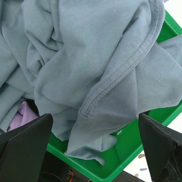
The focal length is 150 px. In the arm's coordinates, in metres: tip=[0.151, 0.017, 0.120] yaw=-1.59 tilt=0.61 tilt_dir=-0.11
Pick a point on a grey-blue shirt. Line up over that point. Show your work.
Grey-blue shirt: at (93, 57)
Spot straight below the gripper: (94, 116)
Error right in the image ≈ -0.001 m
Error up in the image ≈ 0.058 m
Image right, in the arm's axes = (cos(yaw), sin(yaw)) = (cos(-1.59), sin(-1.59)) = (-0.019, -1.000)
Image up, in the arm's axes = (-sin(yaw), cos(yaw)) = (1.000, -0.019)
Move = error right * image right + error up * image up = -0.001 * (-0.019, -1.000) + 0.058 * (1.000, -0.019) = (0.058, 0.000) m
New position = tip + move = (0.151, 0.017) + (0.058, 0.000) = (0.209, 0.017) m
Length of the move = sqrt(0.058^2 + 0.000^2) = 0.058 m
Lined up before moving (within 0.02 m)? 0.058 >= 0.02, so no
